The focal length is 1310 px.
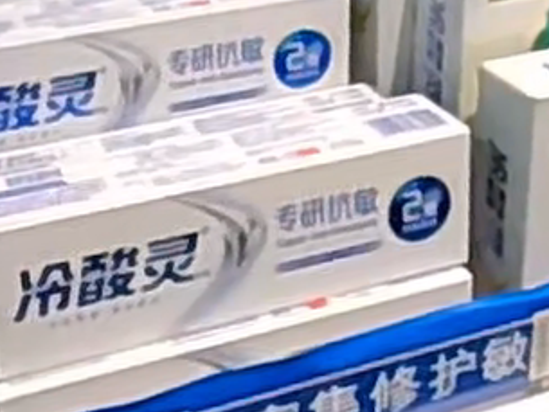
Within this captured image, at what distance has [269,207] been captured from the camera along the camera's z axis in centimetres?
48.3

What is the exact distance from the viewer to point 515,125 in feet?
1.678

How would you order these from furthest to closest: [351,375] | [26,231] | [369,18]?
[369,18]
[351,375]
[26,231]

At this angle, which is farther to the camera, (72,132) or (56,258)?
(72,132)

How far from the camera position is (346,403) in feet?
1.679

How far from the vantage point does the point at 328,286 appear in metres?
0.506

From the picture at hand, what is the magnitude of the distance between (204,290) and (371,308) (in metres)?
0.072

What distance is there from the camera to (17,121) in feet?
1.711

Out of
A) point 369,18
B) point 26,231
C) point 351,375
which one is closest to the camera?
point 26,231

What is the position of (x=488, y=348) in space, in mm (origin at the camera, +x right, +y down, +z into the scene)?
(87, 58, 531)

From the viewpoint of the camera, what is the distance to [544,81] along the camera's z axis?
20.07 inches

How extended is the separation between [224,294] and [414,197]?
0.083 meters

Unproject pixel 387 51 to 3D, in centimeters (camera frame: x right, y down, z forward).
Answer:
(5.0, -6.8, 57.7)

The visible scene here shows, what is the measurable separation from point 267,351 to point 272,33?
0.448ft

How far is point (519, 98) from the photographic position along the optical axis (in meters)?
0.507

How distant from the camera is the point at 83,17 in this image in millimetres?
530

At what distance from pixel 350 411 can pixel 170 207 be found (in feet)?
0.370

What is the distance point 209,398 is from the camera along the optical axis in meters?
0.487

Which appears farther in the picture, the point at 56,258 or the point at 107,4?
the point at 107,4

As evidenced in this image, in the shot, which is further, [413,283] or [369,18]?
[369,18]

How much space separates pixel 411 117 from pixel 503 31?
0.207 ft

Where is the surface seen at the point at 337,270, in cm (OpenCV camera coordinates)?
(2.4, 2.5, 50.7)

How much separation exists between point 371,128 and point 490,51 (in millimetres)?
73
